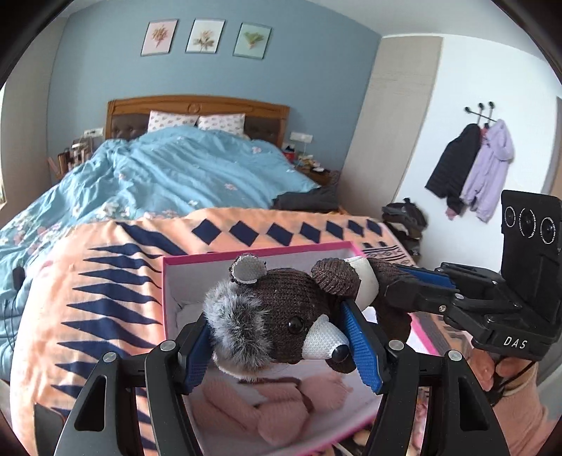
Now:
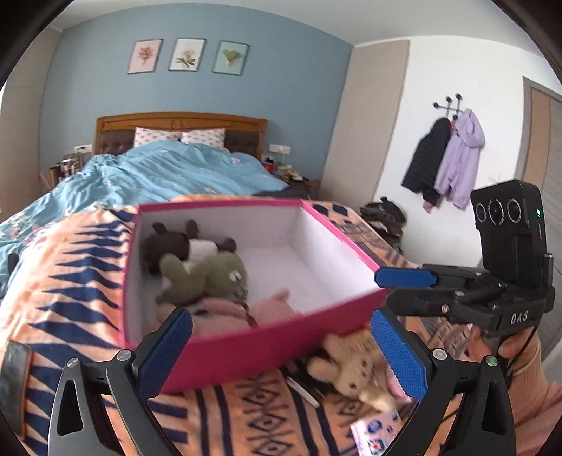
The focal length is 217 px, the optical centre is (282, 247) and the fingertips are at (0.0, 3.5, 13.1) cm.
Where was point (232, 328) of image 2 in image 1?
[290, 416]
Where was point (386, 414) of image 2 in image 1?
out of view
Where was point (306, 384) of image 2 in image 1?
[349, 447]
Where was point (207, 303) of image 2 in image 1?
[259, 389]
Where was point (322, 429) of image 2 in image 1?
out of view
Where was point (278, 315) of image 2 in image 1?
[334, 398]
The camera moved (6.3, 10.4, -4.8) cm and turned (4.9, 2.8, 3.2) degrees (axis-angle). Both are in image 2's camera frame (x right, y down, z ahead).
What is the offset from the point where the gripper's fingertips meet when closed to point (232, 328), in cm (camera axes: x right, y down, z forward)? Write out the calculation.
Same point in image 1: (290, 416)
Lens distortion: too large to triangulate
Depth by eye: about 20.9 cm
Right of the camera: about -5.3 cm
Down from the camera: about 8.4 cm
Offset = (right, down, depth) - fingertips = (-5.3, 8.4, 20.9) - (0.0, 3.5, 13.1) = (-5.3, 4.9, 7.8) cm
Is that point where the fingertips would close? no
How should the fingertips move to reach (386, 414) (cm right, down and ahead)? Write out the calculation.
Same point in image 1: out of view, so can't triangulate
Depth by eye: about 16.3 cm
Right of the camera: about 11.4 cm
Down from the camera: about 18.4 cm
Offset = (right, down, depth) - fingertips = (11.4, 18.4, 16.3) - (0.0, 3.5, 13.1) = (11.4, 14.9, 3.2) cm
Is that point where the fingertips would close? no
